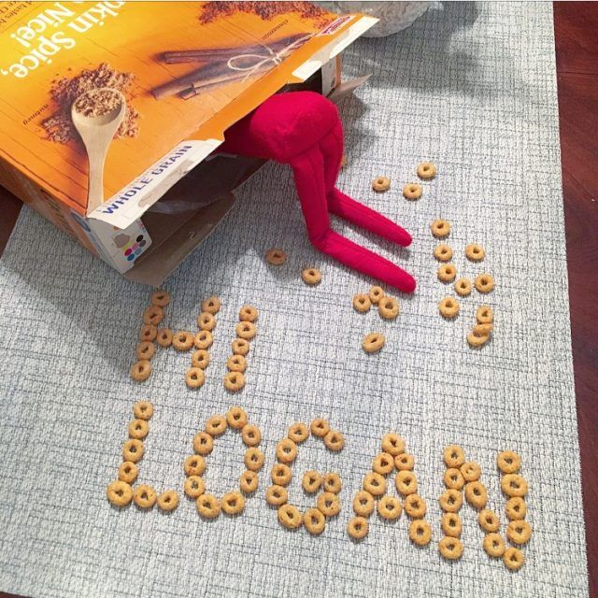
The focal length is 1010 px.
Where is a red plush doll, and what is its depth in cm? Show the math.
Pixel: (316, 176)
Opposite edges: (263, 103), (405, 291)
Size in pixels = √((405 − 263)² + (291 − 103)²) = 236 px
Real size ≈ 14.5 cm
Distance from the camera = focal length × real size / size in pixels = 1010 × 14.5 / 236 = 62.1 cm
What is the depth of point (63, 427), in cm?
61.3
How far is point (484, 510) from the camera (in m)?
0.576
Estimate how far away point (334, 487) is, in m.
0.585
